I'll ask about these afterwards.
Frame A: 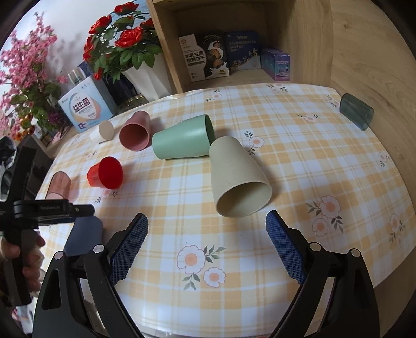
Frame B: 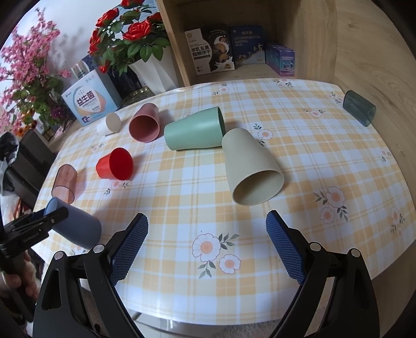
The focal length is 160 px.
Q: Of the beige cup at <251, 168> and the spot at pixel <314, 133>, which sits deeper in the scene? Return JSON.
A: {"value": "spot at pixel <314, 133>"}
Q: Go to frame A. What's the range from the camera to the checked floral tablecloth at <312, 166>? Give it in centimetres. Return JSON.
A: {"value_cm": 23.6}
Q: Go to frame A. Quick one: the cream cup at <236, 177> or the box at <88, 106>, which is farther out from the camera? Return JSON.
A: {"value": "box"}
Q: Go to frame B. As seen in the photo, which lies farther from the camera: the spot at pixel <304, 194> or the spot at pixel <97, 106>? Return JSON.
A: {"value": "spot at pixel <97, 106>"}
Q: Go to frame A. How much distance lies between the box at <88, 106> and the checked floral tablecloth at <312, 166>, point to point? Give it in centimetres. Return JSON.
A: {"value_cm": 86.1}
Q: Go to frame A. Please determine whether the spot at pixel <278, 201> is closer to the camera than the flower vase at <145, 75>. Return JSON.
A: {"value": true}
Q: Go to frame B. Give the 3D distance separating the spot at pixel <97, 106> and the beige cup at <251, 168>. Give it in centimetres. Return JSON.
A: {"value_cm": 76.9}
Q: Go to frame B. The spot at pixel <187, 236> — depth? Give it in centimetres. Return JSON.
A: {"value_cm": 21.7}
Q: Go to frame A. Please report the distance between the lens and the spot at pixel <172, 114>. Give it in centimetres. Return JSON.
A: {"value_cm": 43.3}
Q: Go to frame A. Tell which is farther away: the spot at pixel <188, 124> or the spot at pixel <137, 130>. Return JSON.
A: {"value": "spot at pixel <137, 130>"}
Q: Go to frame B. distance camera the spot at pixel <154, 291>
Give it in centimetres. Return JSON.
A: {"value_cm": 17.4}
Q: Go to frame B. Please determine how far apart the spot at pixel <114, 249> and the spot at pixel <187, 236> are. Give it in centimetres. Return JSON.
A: {"value_cm": 15.7}
